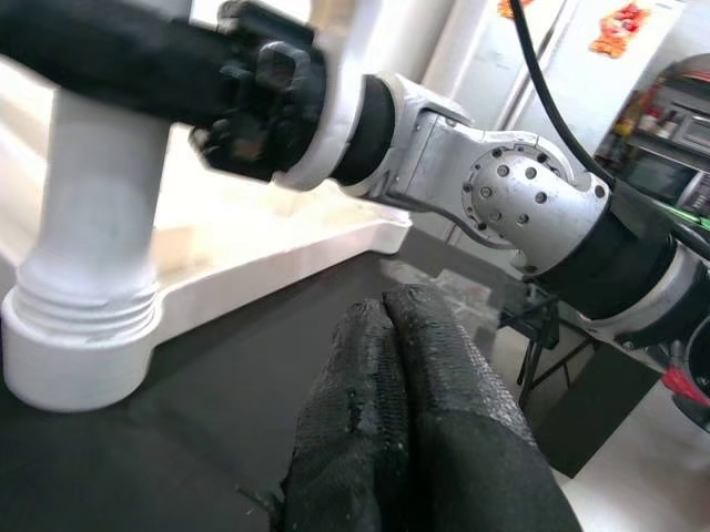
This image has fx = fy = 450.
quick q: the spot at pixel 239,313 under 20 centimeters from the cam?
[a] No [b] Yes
a

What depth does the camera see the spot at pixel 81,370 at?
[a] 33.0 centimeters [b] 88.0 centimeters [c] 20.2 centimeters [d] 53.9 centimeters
c

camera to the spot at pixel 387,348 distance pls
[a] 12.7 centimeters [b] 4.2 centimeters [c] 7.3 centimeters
c

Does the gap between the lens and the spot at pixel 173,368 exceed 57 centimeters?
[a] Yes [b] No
b

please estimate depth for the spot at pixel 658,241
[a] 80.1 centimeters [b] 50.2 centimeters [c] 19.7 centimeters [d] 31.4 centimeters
c

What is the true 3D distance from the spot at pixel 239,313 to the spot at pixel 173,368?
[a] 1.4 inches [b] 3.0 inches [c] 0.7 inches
b

